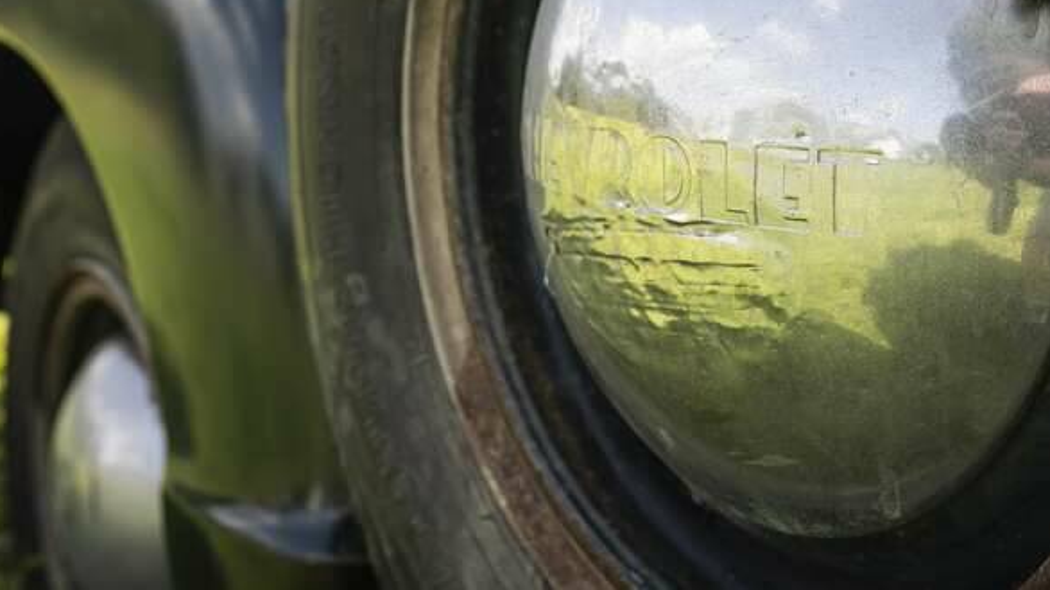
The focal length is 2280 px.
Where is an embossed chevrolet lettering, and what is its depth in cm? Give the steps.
Pixel: (697, 174)
Endpoints: (536, 156), (852, 192)
Span in the image = sqrt((852 - 536)^2 + (192 - 156)^2) = 318 px
Physical span: about 12.3 cm
Distance = focal length * physical span / span in the image = 2280 * 12.3 / 318 = 88.2 cm
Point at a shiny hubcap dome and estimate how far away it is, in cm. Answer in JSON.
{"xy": [801, 149], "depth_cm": 84.5}
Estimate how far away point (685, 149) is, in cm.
88.9
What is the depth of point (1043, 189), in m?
0.804
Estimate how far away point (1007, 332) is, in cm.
81.3
